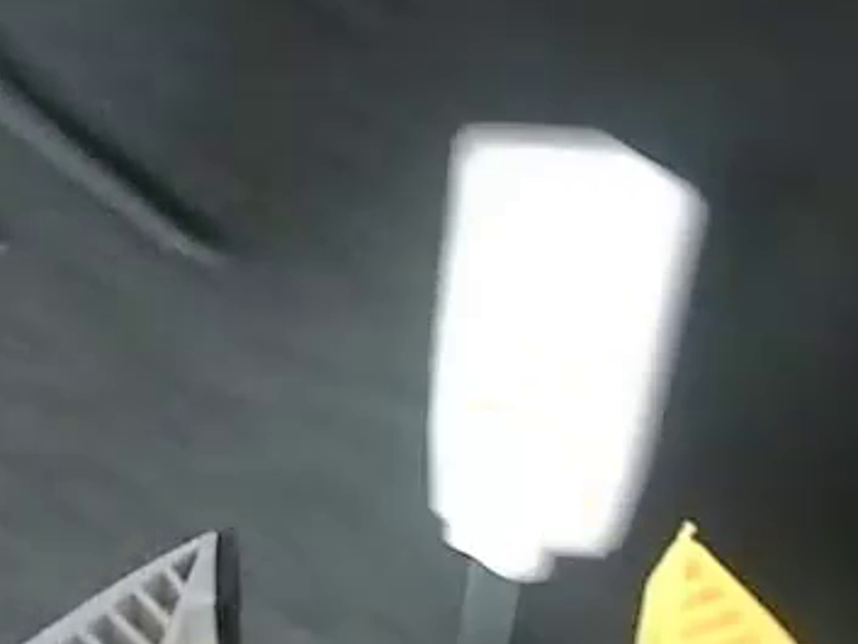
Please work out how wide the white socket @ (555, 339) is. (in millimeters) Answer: ~35 mm
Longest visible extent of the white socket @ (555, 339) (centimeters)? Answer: ~6.9 cm
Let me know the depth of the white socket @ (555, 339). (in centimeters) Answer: ~16.2 cm
